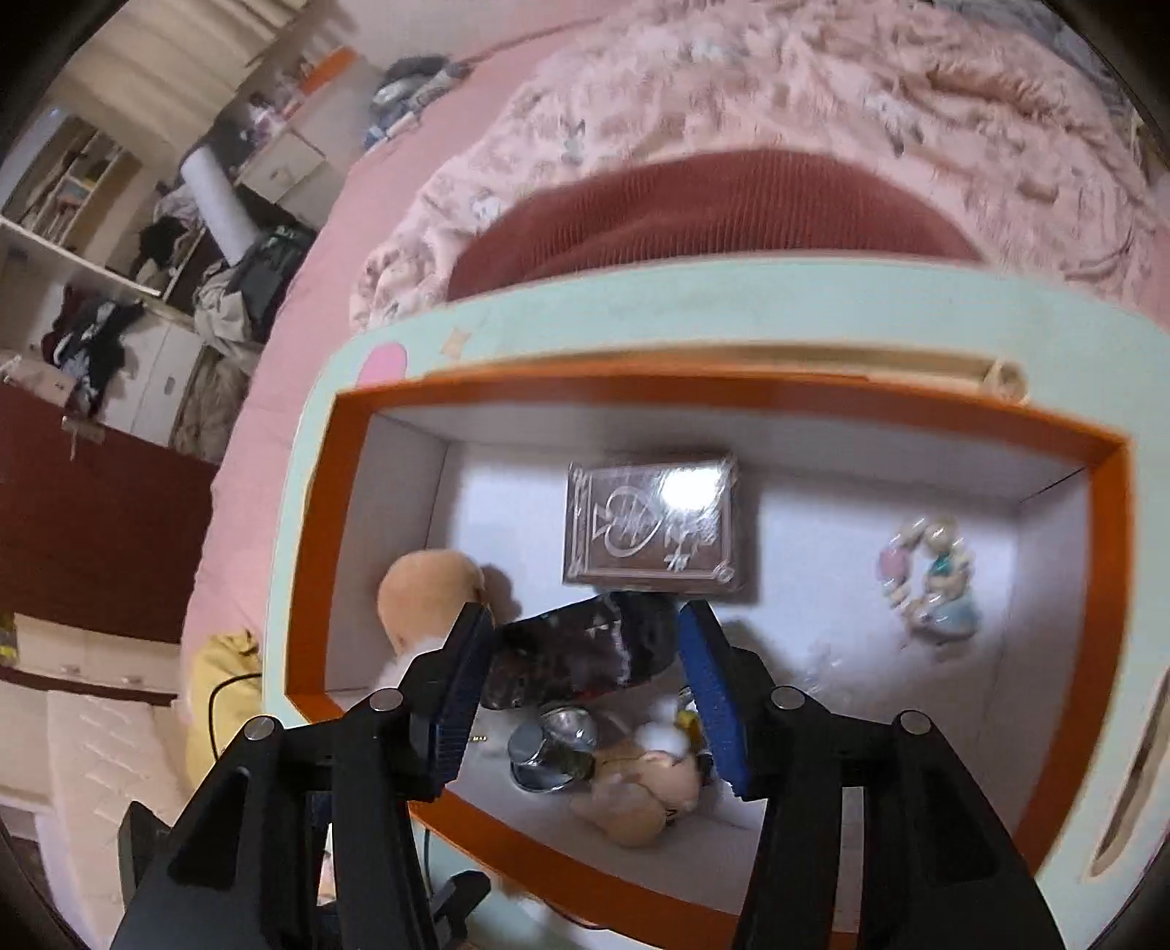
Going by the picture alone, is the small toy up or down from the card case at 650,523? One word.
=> Down
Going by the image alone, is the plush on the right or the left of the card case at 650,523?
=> Left
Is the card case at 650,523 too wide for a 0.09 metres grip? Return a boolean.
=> False
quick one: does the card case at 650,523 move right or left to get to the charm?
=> Right
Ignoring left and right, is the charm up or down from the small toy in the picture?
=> Up
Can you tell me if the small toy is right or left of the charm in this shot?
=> Left
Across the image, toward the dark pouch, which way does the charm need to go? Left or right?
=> Left
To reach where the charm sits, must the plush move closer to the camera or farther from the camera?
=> Closer
